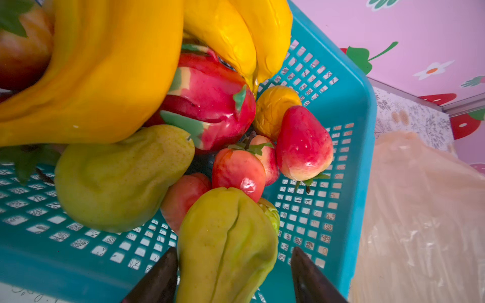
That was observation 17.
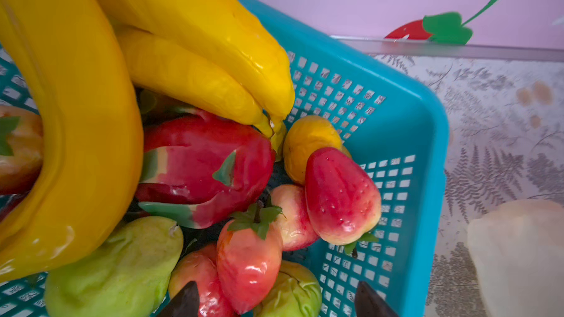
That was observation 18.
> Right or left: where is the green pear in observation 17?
Left.
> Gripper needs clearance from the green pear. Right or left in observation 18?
Right.
